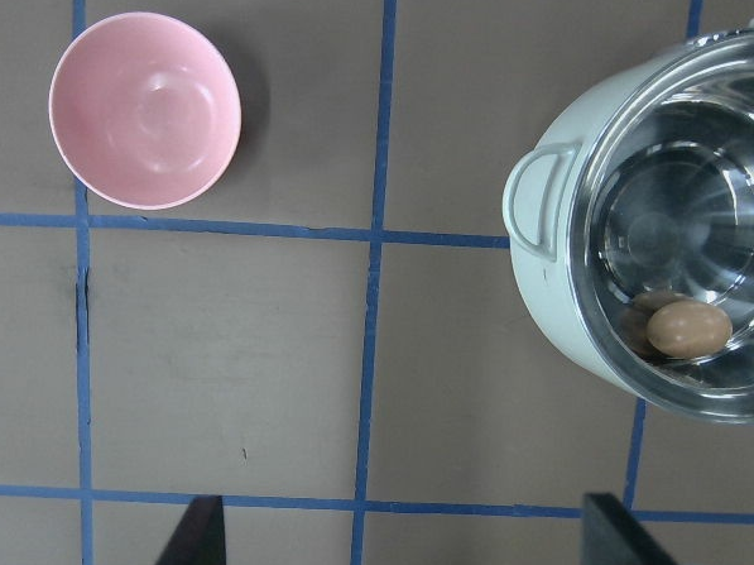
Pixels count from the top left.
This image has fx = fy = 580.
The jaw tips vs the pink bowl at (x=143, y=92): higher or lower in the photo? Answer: In the photo, the jaw tips appear lower than the pink bowl at (x=143, y=92).
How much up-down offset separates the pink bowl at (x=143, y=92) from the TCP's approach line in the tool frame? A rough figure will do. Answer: That's 18 centimeters up, gripper frame.
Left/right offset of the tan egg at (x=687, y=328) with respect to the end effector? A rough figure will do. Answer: That's 23 centimeters right.
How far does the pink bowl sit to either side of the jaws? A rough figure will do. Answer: Should be 18 centimeters left.
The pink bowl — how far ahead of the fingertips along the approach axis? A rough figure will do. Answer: Around 31 centimeters to go.
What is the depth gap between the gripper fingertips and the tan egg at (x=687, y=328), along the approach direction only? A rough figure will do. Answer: Still 27 centimeters.
